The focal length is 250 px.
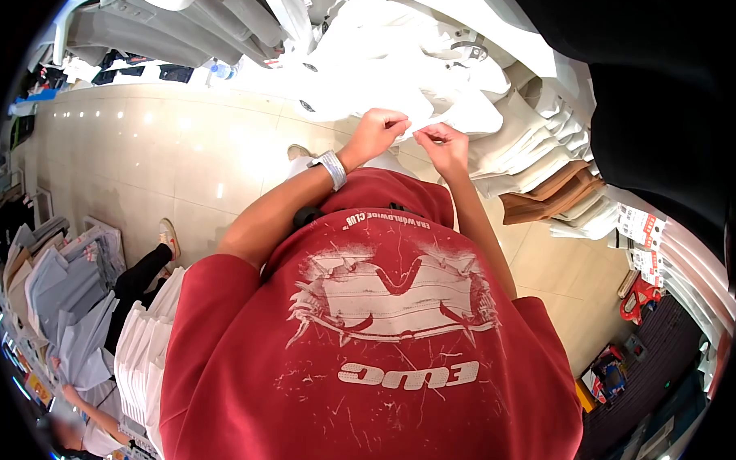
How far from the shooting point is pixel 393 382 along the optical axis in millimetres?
168

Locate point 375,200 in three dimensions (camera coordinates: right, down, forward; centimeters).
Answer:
(1.1, -4.1, 33.7)

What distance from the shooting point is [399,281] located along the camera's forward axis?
236 millimetres

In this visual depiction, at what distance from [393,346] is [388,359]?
0.015 meters

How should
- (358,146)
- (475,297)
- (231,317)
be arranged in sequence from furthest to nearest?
(358,146)
(475,297)
(231,317)

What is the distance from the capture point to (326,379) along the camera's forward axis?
6.06 inches

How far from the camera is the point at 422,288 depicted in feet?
0.723

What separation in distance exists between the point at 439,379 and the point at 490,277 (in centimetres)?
14.6

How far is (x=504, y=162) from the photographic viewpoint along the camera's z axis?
0.493 meters

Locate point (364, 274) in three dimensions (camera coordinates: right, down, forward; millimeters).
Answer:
(-3, 45, 252)

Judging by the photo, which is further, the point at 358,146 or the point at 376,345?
the point at 358,146

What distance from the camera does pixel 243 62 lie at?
90.3 cm

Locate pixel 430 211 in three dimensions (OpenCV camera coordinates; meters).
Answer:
(0.098, -0.029, 0.383)

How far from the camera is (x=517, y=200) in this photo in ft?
2.294

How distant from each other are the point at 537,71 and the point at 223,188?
148.3 cm

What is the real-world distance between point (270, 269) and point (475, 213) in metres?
0.328

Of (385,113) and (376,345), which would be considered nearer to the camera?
(376,345)

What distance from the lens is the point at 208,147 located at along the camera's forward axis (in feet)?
3.853

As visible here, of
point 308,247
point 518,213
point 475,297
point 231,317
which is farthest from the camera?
point 518,213

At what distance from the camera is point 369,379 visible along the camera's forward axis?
0.162 meters

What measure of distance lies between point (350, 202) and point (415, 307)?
179 millimetres

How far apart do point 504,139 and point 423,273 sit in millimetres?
431

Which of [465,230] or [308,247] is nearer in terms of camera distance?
[308,247]
